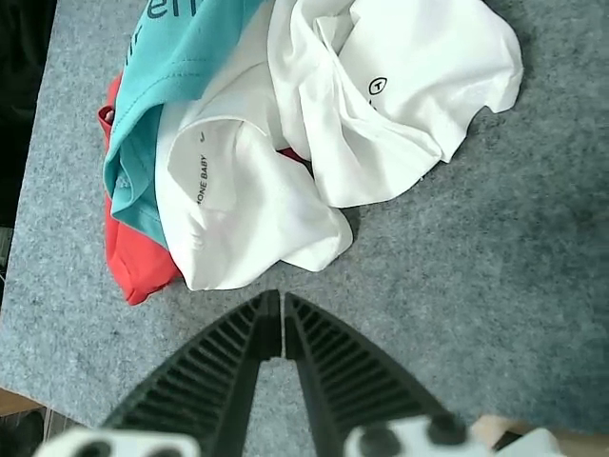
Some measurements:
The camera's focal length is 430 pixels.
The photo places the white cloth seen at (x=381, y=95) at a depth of 22.8 cm.
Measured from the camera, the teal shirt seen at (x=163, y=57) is 19.6 cm away.
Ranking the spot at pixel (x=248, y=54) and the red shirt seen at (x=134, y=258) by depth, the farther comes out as the red shirt seen at (x=134, y=258).
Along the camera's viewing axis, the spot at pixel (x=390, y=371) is 9.3 cm out.
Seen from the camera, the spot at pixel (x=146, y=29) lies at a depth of 20.8 cm.
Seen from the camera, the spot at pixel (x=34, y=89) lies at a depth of 53.4 cm.
